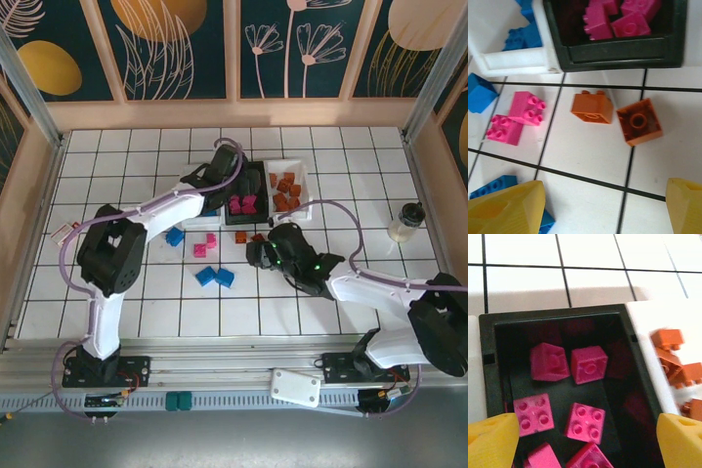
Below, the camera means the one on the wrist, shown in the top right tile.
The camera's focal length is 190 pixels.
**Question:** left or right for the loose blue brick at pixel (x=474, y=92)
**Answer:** Should be left.

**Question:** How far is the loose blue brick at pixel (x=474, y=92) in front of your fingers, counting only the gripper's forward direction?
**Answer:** Approx. 16.7 cm.

